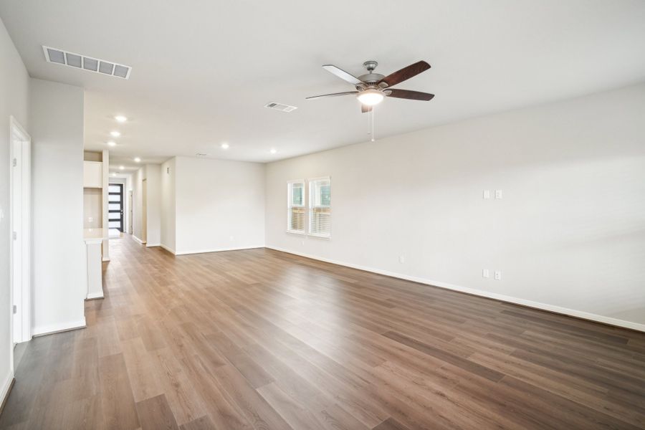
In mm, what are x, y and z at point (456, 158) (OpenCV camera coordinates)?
(2184, -914, 4895)

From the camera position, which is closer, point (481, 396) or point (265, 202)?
point (481, 396)

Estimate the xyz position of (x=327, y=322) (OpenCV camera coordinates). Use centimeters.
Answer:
(6, 128, 360)

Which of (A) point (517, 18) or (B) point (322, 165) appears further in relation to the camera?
(B) point (322, 165)

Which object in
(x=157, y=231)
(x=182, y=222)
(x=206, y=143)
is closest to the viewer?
(x=206, y=143)

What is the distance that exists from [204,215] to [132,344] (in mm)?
5968

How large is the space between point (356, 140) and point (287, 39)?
3.95 meters

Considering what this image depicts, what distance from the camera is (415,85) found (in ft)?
11.1

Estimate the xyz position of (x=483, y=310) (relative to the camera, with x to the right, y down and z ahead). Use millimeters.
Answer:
(2149, 1278, 4023)

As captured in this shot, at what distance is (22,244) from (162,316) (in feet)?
5.16

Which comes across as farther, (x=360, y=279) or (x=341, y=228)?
(x=341, y=228)

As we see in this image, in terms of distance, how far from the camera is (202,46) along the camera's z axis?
2.57 metres

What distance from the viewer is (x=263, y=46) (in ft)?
8.48

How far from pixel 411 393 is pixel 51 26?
12.8 feet

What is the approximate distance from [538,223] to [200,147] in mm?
6716

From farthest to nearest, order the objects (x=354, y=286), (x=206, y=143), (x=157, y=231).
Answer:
(x=157, y=231)
(x=206, y=143)
(x=354, y=286)

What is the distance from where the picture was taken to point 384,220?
6.06 metres

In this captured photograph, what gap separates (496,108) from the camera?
4191mm

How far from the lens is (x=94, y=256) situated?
447 cm

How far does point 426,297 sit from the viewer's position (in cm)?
461

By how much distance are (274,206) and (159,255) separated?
11.2 ft

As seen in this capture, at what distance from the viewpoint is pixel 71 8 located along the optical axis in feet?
6.86

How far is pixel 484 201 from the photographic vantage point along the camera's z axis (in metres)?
4.60
